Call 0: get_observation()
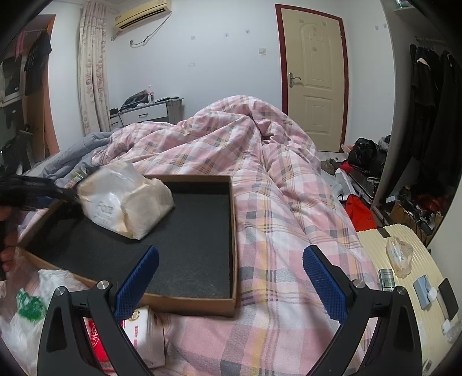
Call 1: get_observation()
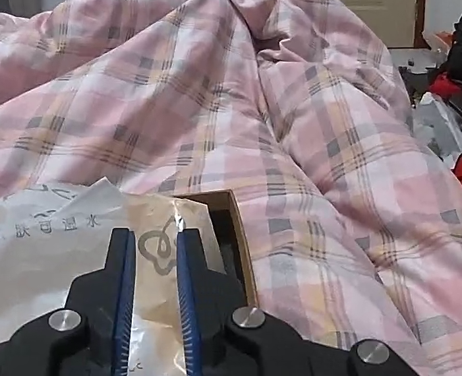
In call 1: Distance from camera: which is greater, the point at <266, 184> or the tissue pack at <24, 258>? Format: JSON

{"answer": "point at <266, 184>"}

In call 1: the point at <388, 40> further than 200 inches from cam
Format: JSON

{"answer": false}

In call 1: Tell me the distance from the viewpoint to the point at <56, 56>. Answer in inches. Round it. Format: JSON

{"answer_in": 16}

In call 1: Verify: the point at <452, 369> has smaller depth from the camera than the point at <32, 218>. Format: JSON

{"answer": false}

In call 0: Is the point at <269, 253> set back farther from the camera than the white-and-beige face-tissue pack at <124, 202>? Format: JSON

{"answer": false}

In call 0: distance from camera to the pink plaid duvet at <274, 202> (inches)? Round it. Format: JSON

{"answer_in": 10}

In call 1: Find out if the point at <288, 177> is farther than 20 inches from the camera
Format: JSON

{"answer": false}

